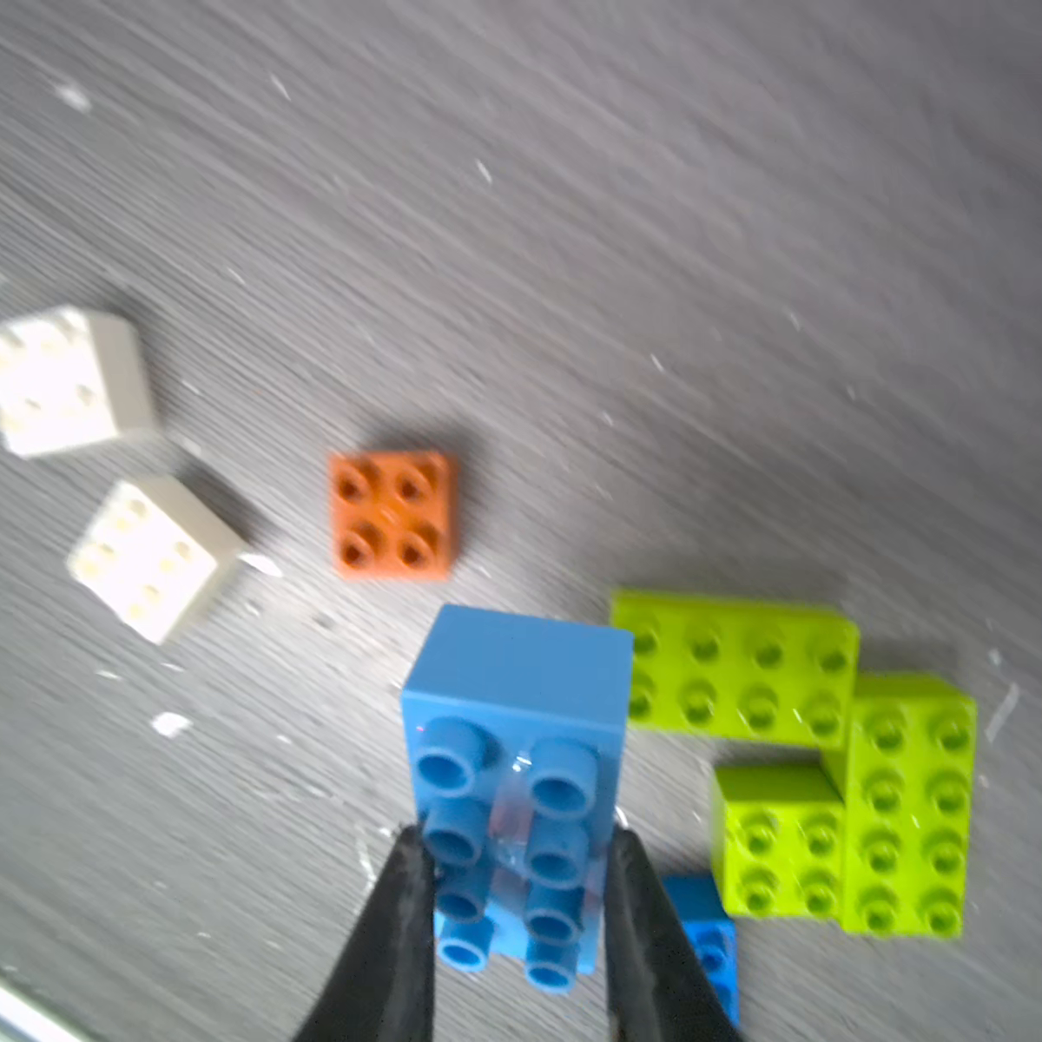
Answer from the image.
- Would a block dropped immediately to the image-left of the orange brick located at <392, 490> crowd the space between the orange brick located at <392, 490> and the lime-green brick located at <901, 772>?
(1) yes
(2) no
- (2) no
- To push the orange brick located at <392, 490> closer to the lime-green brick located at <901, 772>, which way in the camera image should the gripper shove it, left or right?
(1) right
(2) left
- (1) right
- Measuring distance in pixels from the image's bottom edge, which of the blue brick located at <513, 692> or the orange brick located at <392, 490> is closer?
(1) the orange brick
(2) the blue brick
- (2) the blue brick
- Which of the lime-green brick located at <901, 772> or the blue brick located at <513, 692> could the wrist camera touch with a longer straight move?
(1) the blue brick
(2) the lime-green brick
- (2) the lime-green brick
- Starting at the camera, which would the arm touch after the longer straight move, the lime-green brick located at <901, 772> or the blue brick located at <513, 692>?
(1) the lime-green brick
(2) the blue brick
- (1) the lime-green brick
